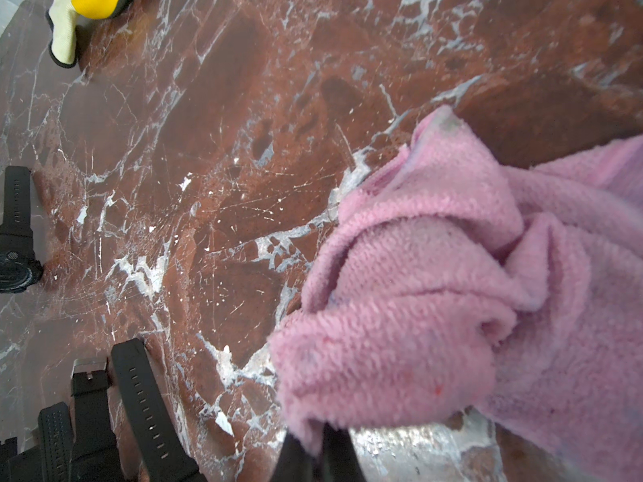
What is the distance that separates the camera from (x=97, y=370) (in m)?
0.226

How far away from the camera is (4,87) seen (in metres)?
0.408

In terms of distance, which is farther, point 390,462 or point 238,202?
point 238,202

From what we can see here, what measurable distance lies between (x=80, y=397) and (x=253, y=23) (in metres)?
0.296

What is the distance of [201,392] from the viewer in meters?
0.184

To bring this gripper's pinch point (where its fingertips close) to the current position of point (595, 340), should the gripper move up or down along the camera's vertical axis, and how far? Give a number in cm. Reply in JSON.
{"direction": "up", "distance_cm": 1.9}

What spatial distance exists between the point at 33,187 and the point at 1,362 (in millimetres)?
219

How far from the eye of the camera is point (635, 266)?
90mm

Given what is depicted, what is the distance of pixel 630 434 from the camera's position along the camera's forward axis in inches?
3.54

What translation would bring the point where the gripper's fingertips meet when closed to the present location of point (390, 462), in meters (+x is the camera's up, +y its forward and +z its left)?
(-0.046, 0.034, -0.035)

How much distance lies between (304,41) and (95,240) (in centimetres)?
25.7

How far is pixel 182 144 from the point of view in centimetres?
21.2

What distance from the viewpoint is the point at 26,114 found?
361 mm

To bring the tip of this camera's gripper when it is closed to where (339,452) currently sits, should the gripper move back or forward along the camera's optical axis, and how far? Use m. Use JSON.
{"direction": "back", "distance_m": 0.031}

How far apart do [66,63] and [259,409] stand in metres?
0.390

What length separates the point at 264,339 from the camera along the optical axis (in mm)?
165

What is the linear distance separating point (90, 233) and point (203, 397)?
20.1 cm

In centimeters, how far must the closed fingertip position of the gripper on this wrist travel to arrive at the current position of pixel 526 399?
8.0

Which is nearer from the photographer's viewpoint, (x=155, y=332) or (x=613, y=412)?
(x=613, y=412)

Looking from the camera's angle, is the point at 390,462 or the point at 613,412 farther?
the point at 390,462

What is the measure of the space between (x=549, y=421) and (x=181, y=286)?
21.6 centimetres

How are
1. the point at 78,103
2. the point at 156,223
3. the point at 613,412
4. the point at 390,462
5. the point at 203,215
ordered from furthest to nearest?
the point at 78,103 → the point at 156,223 → the point at 203,215 → the point at 390,462 → the point at 613,412

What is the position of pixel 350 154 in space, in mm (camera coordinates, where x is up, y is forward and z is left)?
(44, 150, -16)

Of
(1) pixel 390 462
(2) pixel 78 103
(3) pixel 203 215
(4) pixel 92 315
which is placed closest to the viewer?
(1) pixel 390 462

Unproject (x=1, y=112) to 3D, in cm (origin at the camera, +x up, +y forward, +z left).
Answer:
(18.6, 40.8, 49.7)

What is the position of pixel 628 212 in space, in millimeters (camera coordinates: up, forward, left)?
(9, 93, -102)

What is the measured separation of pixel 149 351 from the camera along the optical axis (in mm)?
212
